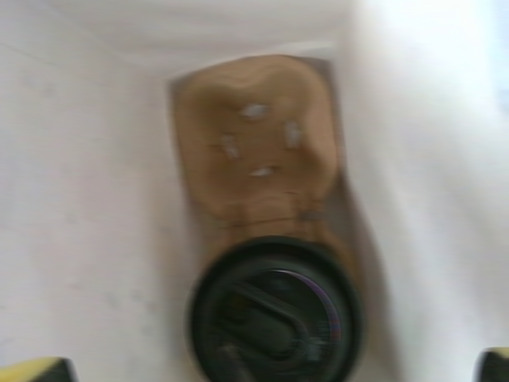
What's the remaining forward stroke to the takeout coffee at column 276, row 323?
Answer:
84 millimetres
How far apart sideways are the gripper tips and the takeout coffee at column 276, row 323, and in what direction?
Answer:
2 millimetres right
